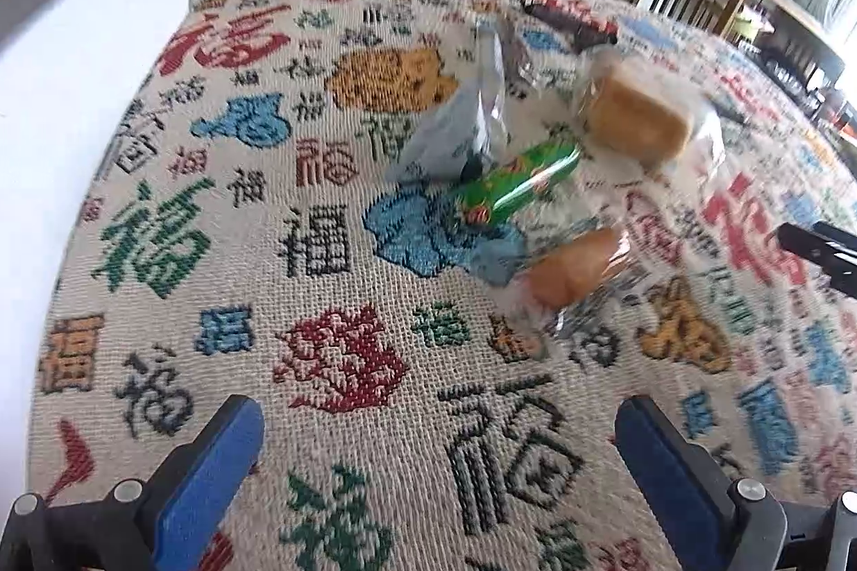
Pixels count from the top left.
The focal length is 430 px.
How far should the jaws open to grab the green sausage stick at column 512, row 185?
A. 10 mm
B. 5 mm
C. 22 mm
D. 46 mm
C
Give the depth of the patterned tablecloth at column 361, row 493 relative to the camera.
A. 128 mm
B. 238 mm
A
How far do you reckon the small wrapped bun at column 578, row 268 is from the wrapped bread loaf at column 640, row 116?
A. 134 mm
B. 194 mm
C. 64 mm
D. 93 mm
A
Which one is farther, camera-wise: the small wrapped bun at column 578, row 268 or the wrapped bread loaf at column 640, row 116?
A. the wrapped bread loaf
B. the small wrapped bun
A
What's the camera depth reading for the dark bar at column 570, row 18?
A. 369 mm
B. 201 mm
A
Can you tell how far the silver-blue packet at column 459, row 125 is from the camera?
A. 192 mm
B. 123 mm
A
